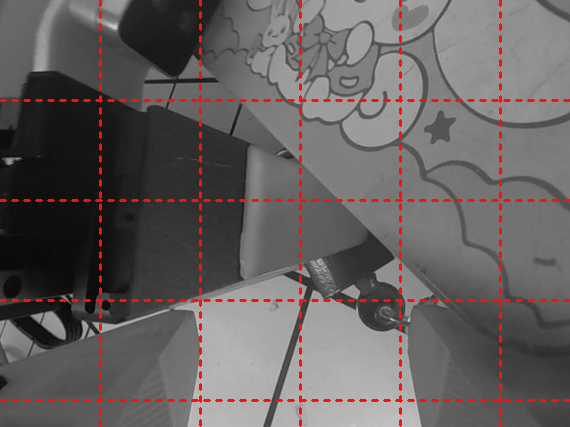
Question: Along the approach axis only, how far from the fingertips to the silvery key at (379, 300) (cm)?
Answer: About 3.0 cm

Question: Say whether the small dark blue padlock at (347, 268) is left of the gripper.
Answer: No

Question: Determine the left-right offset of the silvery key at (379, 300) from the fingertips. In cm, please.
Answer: Right 2.3 cm

